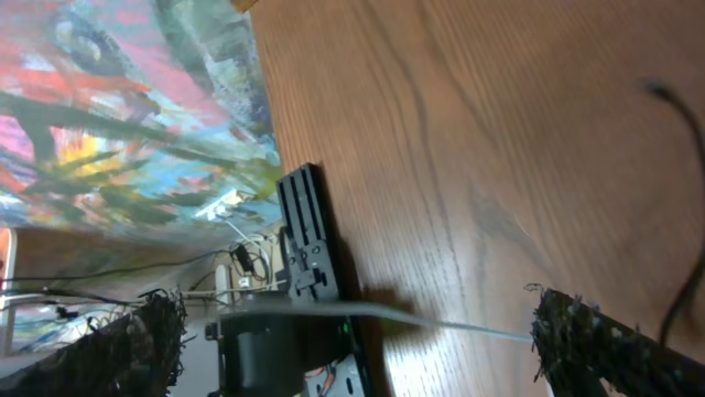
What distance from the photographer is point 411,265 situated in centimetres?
37.5

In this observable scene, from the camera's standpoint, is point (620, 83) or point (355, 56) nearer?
point (620, 83)

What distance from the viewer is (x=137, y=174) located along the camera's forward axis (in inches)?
41.37

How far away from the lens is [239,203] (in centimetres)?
139.8

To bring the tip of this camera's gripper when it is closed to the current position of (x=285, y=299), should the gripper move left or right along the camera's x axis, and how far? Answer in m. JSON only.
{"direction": "left", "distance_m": 0.072}

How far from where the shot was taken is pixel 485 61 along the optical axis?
14.48 inches

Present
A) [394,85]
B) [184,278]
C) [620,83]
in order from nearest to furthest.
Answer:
[620,83], [394,85], [184,278]

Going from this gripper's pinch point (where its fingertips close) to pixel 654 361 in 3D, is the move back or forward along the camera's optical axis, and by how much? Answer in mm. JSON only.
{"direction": "back", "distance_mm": 35}

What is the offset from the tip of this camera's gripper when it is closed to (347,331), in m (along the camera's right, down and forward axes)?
(-0.002, 0.106, 0.280)

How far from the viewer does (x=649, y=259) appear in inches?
10.57

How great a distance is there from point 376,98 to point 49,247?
152.9 centimetres

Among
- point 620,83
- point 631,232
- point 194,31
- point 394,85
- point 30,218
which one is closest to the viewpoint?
point 631,232

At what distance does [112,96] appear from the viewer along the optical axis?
2.483 ft

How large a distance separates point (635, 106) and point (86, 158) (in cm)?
111.8

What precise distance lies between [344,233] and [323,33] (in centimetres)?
29.0

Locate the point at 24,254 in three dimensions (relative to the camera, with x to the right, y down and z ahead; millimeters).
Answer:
(-1246, 220, 1359)

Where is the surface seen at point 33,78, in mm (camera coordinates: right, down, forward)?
(-598, -223, 671)

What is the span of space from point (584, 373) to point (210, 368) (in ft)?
0.82

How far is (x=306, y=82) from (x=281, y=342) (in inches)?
14.11

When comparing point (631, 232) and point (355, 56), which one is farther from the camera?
point (355, 56)

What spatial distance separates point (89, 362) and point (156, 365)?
0.02 m

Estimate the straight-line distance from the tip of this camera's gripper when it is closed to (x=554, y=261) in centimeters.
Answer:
27.3

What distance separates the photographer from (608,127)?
0.30 meters

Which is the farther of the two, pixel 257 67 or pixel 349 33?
pixel 257 67

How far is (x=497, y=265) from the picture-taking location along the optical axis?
1.076 ft

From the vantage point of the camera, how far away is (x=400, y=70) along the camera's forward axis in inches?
16.71

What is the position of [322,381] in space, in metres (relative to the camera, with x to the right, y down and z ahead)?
(-0.028, 0.194, 0.375)
